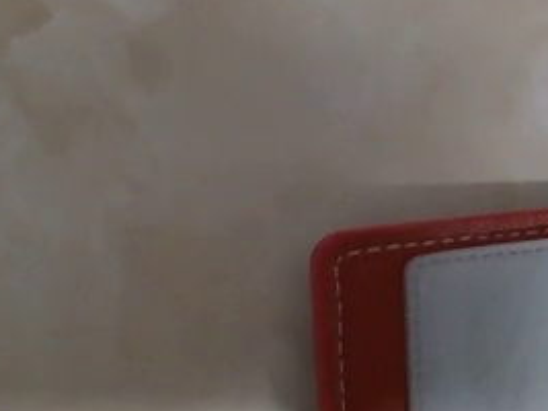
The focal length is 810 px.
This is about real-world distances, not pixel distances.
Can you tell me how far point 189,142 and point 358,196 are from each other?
1.08 inches

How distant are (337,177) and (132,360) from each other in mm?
42

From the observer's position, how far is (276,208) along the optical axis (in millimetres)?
124

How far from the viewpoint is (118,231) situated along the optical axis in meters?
0.119

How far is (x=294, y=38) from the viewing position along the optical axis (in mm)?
122

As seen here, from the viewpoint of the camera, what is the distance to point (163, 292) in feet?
0.399

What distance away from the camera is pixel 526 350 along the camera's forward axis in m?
0.135

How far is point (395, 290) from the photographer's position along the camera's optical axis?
12.9 cm

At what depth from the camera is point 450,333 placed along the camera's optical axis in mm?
132

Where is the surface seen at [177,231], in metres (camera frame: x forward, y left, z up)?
(0.121, 0.015, -0.004)

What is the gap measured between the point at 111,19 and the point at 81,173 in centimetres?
2.3

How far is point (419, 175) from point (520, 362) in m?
0.036

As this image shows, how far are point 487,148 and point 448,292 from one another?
2.4 cm

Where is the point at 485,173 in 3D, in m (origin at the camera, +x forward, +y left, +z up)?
(0.131, -0.033, 0.005)

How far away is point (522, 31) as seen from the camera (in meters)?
0.129

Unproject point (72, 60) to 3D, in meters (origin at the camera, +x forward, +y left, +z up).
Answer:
(0.116, 0.029, 0.021)

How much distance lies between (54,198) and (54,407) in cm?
3.2

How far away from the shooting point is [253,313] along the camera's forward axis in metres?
0.125
